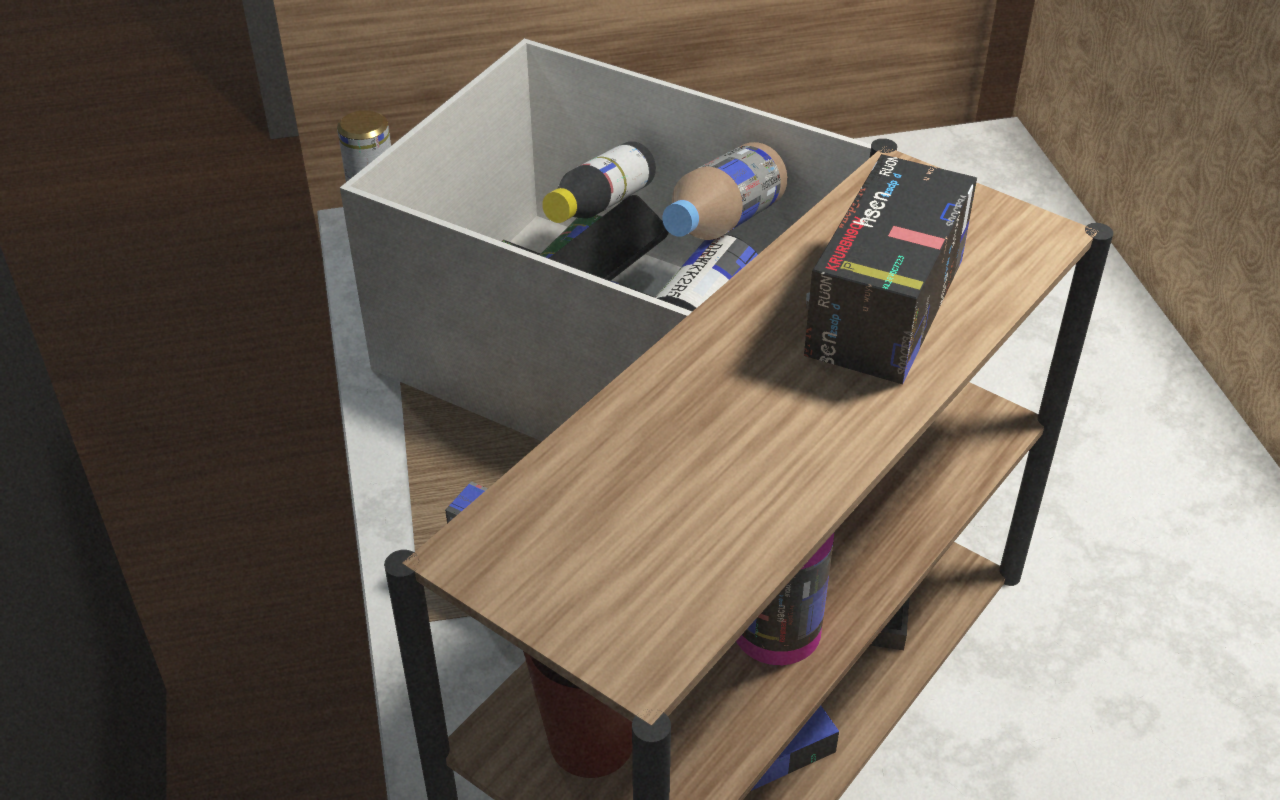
(1) So which is further, the point at (494, 350) or the box at (888, 268)?
Solution: That would be the point at (494, 350).
(2) In terms of depth, which comes first from the camera: the bottle at (601, 183) or the point at (221, 589)?
Solution: The closer one is the bottle at (601, 183).
(3) Checking: how far is the point at (626, 358) from my camera right now, in feet?
Solution: I'd say 4.2 feet.
(4) whats closer to the camera the point at (882, 653) or the point at (606, 394)
Solution: The point at (606, 394) is closer to the camera.
(5) camera to the point at (51, 612) distance pls
Measure in feet.
Solution: 5.3 feet.
(6) Is the point at (517, 659) out past 7 feet from the camera? Write 1 for yes and 0 for no.
Solution: 0
